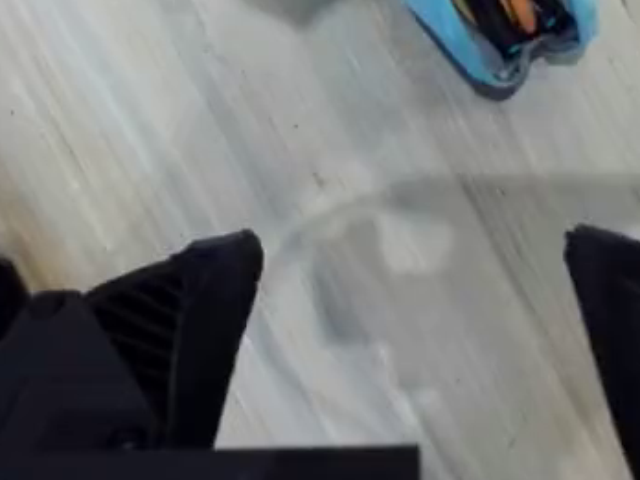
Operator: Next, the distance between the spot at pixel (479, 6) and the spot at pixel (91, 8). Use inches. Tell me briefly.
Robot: Estimated: 9.2 in.
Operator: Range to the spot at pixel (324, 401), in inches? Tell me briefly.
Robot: Somewhere near 17.1 in.
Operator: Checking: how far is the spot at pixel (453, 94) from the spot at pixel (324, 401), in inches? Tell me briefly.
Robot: Somewhere around 8.2 in.
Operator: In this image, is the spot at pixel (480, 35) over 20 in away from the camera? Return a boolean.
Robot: false
